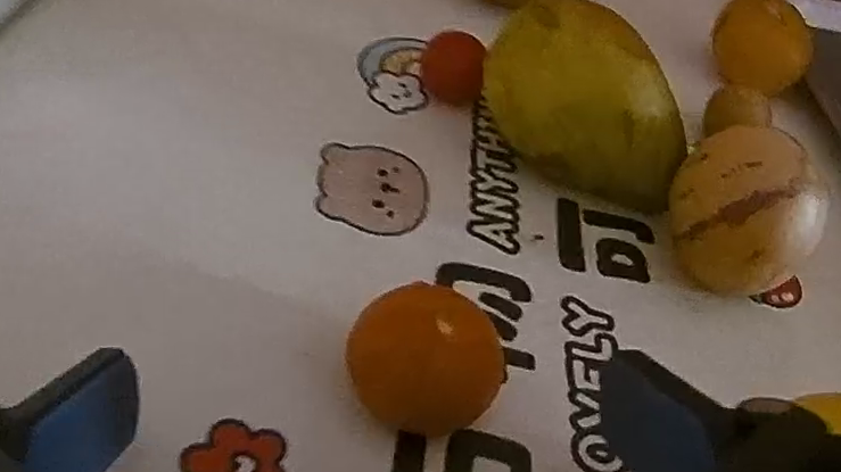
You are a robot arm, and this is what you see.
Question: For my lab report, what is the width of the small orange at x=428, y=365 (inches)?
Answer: 1.2 inches

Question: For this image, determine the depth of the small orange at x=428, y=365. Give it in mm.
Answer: 166 millimetres

